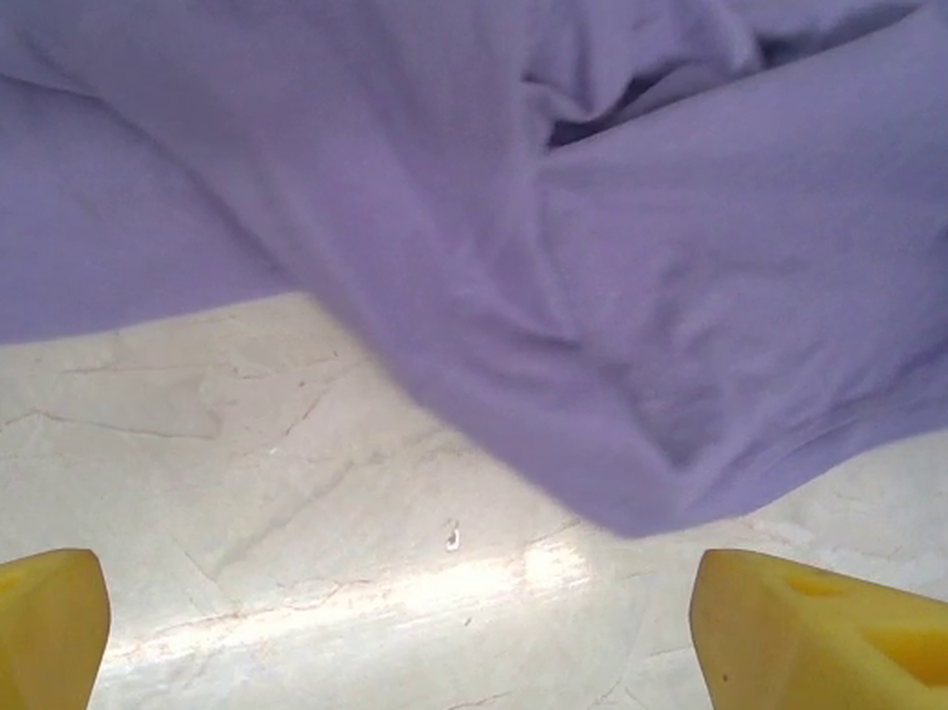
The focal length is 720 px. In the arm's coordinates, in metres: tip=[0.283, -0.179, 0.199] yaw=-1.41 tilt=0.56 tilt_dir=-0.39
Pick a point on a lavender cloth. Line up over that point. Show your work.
Lavender cloth: at (654, 224)
Where the gripper would land: (242, 421)
Gap right in the image ≈ 0.172 m
Gap up in the image ≈ 0.078 m
Image right, in the arm's axes = (cos(yaw), sin(yaw)) = (cos(-1.41), sin(-1.41)) = (0.160, -0.987)
Image up, in the arm's axes = (-sin(yaw), cos(yaw)) = (0.987, 0.160)
Move = gap right × image right + gap up × image up = 0.172 × (0.160, -0.987) + 0.078 × (0.987, 0.160) = (0.105, -0.157) m
Target = tip + move = (0.283, -0.179) + (0.105, -0.157) = (0.388, -0.336) m
Distance to move = √(0.105² + (-0.157)²) = 0.189 m
Already lined up (within 0.02 m)? 0.189 ≥ 0.02, so no
